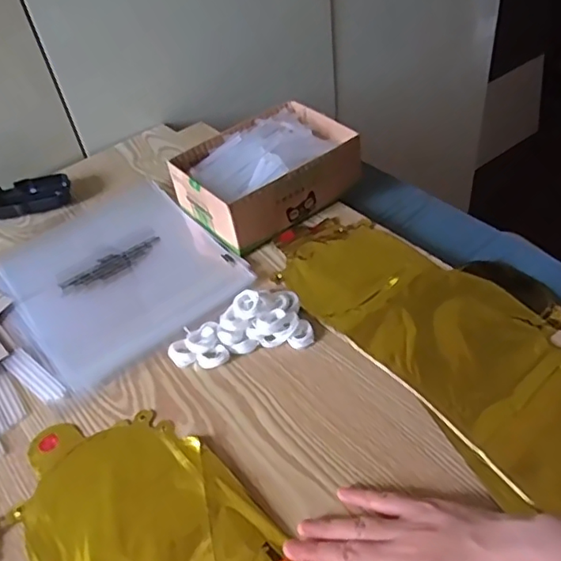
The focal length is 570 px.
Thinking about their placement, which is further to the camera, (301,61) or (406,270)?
(301,61)

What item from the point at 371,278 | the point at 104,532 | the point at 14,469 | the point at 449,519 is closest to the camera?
the point at 449,519

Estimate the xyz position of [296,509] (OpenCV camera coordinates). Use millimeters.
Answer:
(12, 166, 423)

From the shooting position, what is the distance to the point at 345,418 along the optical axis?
0.472m

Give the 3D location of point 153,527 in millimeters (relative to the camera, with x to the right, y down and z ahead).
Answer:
(-91, 178, 421)

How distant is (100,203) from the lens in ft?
2.385

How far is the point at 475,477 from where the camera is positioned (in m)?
0.426

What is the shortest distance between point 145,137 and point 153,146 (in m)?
0.040

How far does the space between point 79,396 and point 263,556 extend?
0.222 metres

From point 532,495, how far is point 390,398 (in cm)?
12.5

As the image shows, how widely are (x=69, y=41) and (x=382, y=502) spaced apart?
662 mm

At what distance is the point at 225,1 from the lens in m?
0.835

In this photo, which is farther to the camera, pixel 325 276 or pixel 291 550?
pixel 325 276

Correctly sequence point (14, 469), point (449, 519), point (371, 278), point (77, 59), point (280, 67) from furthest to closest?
point (280, 67) → point (77, 59) → point (371, 278) → point (14, 469) → point (449, 519)

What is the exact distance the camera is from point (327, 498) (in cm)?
42.6

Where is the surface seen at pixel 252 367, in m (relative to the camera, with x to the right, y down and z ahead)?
(-0.025, 0.078, 0.516)

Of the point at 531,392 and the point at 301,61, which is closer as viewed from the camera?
the point at 531,392

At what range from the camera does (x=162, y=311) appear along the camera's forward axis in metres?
0.582

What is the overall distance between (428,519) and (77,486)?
265 mm

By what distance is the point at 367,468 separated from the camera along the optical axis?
44.1 centimetres

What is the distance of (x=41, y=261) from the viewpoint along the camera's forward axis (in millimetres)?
644

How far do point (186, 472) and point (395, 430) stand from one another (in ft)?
0.547

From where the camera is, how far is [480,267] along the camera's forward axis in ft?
1.966
